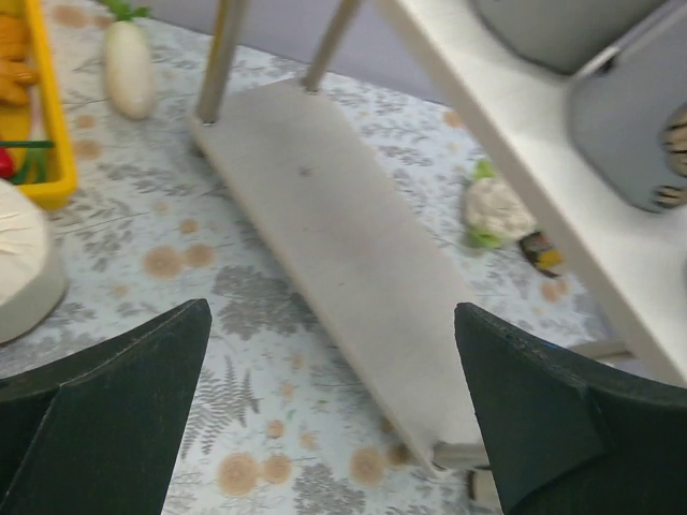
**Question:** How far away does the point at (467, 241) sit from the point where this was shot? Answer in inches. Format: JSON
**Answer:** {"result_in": 26.7}

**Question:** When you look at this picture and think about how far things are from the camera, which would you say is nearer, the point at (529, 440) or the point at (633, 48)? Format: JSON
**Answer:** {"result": "point at (529, 440)"}

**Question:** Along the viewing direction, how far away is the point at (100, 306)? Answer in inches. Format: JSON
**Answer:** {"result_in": 16.8}

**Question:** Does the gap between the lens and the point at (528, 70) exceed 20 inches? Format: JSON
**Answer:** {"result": false}

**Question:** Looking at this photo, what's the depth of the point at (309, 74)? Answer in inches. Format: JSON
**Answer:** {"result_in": 21.7}

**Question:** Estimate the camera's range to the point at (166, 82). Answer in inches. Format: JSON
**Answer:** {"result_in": 22.0}

